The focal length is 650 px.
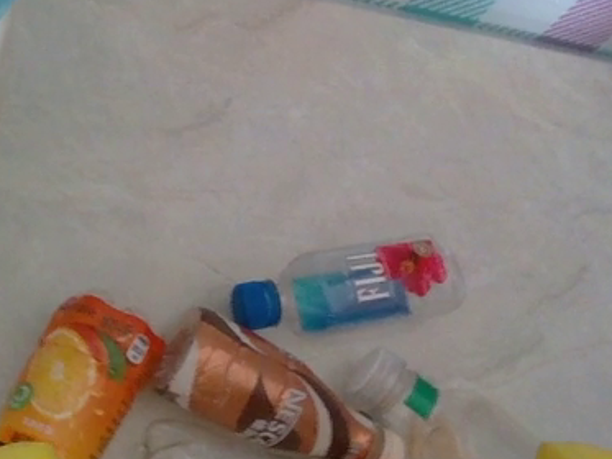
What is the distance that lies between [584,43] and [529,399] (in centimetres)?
43.5

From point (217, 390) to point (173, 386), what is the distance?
24mm

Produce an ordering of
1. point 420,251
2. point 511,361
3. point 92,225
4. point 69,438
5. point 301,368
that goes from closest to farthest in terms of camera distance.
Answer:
1. point 69,438
2. point 301,368
3. point 92,225
4. point 420,251
5. point 511,361

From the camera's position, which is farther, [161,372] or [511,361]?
[511,361]

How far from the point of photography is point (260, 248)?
0.455 m

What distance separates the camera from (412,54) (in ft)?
1.957

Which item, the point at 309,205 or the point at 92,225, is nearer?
the point at 92,225

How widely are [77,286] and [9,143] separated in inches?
4.11

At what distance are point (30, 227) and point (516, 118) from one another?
0.449 meters

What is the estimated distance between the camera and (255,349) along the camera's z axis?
362 mm

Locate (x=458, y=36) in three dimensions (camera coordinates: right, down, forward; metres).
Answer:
(0.149, -0.189, 0.634)

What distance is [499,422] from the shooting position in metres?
0.419

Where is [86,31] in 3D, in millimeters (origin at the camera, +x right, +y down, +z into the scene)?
(-159, -143, 463)

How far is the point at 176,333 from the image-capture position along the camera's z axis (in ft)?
1.232

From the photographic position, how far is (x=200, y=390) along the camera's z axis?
0.342 meters

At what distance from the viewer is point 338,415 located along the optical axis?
1.261ft

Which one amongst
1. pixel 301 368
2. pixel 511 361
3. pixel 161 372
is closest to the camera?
pixel 161 372

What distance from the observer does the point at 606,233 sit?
61.4cm

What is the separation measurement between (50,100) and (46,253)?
0.110 meters

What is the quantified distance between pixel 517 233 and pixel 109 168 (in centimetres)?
34.7

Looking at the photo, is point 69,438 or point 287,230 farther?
point 287,230

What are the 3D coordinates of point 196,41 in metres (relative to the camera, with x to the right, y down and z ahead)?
(-0.086, -0.146, 0.500)

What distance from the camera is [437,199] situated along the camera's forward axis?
54.1cm
